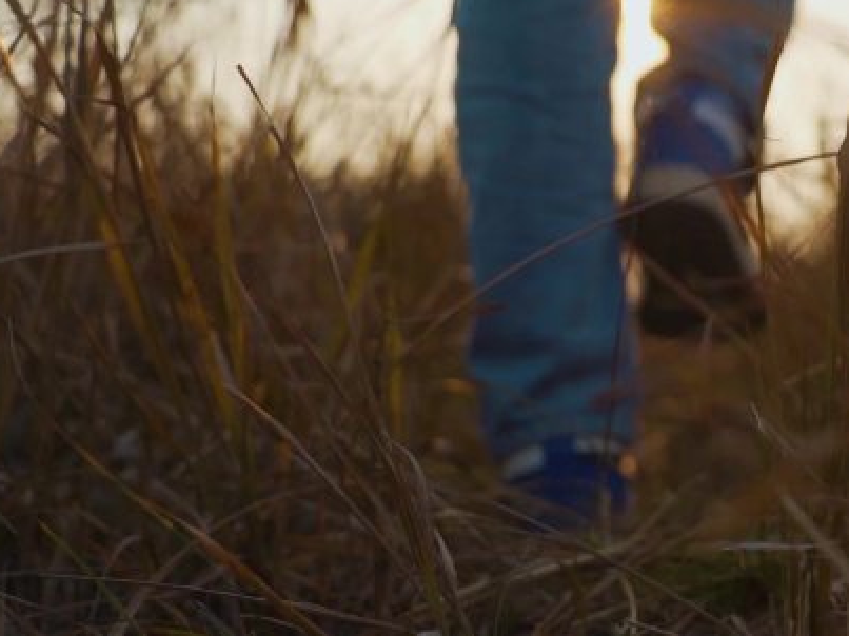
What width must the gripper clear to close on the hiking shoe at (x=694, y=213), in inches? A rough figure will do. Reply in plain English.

The span of the hiking shoe at (x=694, y=213) from edge to edge is 4 inches.

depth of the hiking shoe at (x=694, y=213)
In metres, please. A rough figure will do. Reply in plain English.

From the viewpoint of this photo, the hiking shoe at (x=694, y=213) is 2.57 metres away.

